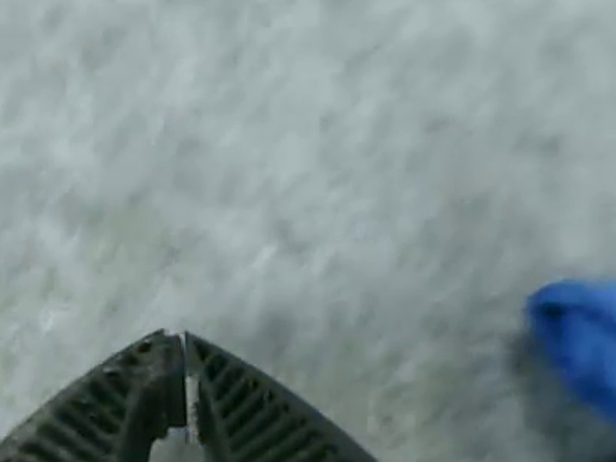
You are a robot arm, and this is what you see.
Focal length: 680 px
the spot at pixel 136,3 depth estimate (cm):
15.0
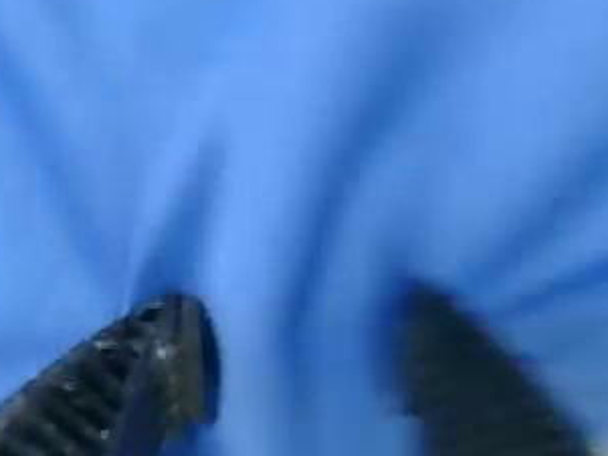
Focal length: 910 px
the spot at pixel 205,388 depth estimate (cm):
12.7
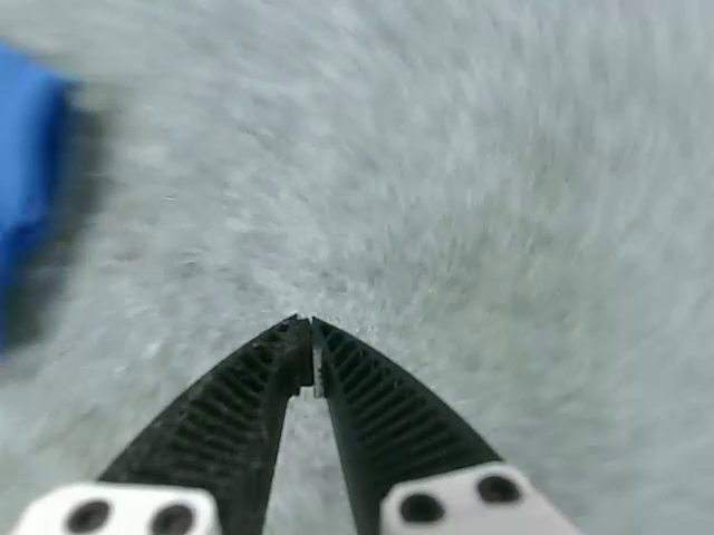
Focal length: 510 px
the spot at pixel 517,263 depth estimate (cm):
22.7
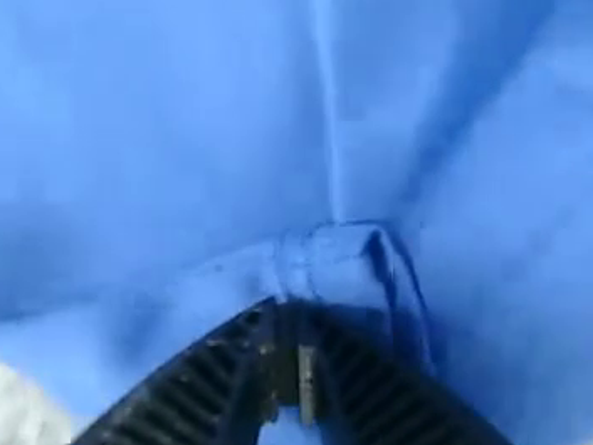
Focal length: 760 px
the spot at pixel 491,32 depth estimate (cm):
11.6
